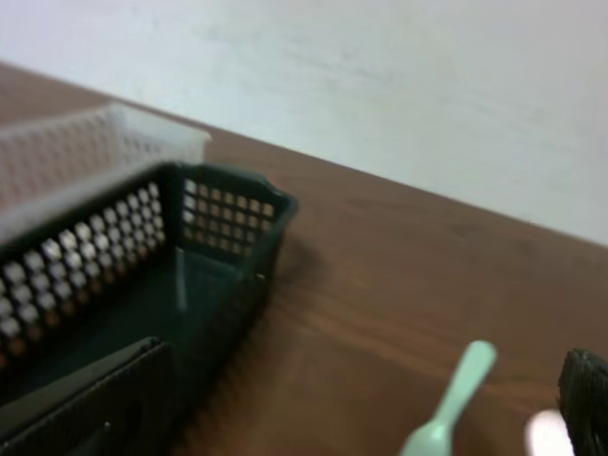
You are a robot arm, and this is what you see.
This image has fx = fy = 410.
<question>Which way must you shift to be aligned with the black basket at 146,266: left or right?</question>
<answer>Left.</answer>
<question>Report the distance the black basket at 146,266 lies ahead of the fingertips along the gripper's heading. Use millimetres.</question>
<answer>Approx. 229 millimetres.</answer>
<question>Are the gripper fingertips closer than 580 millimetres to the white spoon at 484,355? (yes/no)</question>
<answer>Yes.</answer>
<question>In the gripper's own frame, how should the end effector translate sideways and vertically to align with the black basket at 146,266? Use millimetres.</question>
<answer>Left: 186 millimetres, down: 104 millimetres.</answer>
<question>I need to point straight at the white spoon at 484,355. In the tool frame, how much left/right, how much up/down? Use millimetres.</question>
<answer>Right: 102 millimetres, down: 174 millimetres.</answer>
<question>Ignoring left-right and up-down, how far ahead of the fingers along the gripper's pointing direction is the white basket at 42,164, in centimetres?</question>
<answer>Approx. 27.4 centimetres.</answer>
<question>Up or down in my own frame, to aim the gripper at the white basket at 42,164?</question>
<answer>Down.</answer>
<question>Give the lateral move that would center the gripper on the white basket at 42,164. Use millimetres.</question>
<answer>Left: 284 millimetres.</answer>
